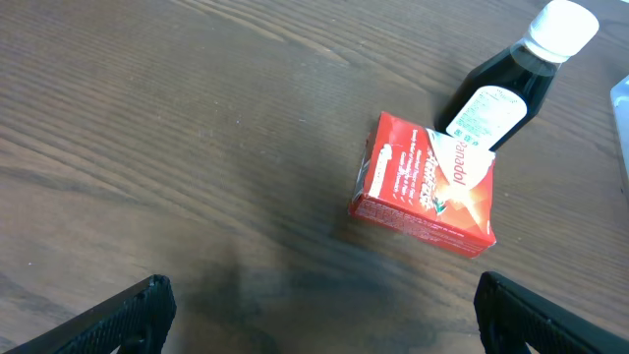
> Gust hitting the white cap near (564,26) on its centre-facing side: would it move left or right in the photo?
right
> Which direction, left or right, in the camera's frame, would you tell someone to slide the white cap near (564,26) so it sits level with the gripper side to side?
left
